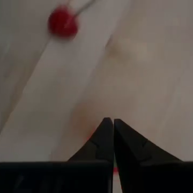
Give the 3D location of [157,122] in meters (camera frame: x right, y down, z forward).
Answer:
(0.066, 0.029, 0.188)

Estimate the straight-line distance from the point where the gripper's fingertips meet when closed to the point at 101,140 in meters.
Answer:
0.035

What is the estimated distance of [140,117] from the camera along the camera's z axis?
18.3 centimetres

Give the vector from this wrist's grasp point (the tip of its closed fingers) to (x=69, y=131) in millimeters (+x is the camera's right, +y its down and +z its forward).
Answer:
(-37, 14, 58)

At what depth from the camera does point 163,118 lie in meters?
0.190

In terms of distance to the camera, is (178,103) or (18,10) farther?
(178,103)

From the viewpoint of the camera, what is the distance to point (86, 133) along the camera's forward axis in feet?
0.562

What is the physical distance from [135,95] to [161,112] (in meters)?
0.037

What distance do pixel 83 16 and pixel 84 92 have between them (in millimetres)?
72

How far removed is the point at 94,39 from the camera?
0.168 m

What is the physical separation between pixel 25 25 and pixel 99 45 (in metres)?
0.070

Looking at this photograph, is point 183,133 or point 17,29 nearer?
point 17,29

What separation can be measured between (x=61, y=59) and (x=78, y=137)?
0.251ft

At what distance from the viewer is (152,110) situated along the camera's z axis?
186 mm

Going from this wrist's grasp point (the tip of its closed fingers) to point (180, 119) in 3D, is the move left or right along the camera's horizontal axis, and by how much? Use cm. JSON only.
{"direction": "right", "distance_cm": 8.5}

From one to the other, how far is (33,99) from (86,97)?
0.048 meters

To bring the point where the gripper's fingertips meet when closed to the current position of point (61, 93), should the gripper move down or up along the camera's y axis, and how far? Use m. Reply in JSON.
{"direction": "up", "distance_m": 0.023}

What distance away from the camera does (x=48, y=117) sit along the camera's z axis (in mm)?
162

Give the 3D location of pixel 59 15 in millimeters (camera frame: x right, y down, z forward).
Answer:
(-32, -68, 147)

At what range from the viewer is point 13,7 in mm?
151

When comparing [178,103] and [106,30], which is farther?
[178,103]

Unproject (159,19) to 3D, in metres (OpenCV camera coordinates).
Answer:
(0.065, -0.081, 0.182)

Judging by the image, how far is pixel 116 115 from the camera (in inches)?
6.98

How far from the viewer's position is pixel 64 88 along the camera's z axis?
164mm

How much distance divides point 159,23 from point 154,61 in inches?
1.58
